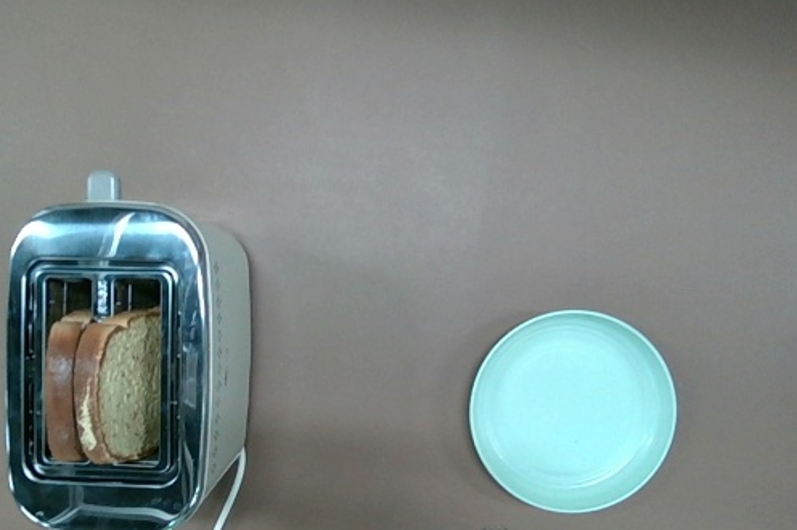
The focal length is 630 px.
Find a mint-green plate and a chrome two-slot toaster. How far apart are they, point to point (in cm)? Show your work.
Mint-green plate: at (574, 394), depth ≈ 61.8 cm
Chrome two-slot toaster: at (145, 289), depth ≈ 48.1 cm
Offset across the image ≈ 39.7 cm
Depth offset = 61.8 − 48.1 = 13.7 cm
Straight-line distance = √(offset across the image² + depth offset²) = √(39.7² + 13.7²) = 42.0 cm
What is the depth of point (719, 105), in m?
0.61
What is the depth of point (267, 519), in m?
0.64
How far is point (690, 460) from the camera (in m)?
0.62
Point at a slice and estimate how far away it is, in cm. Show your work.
Pixel: (116, 386)
Edges: (118, 315), (118, 461)
Span in pixels = 461 − 315 = 146 px
Physical span ≈ 10.3 cm
Distance = focal length × physical span ÷ span in pixels = 630 × 10.3 ÷ 146 = 44.4 cm
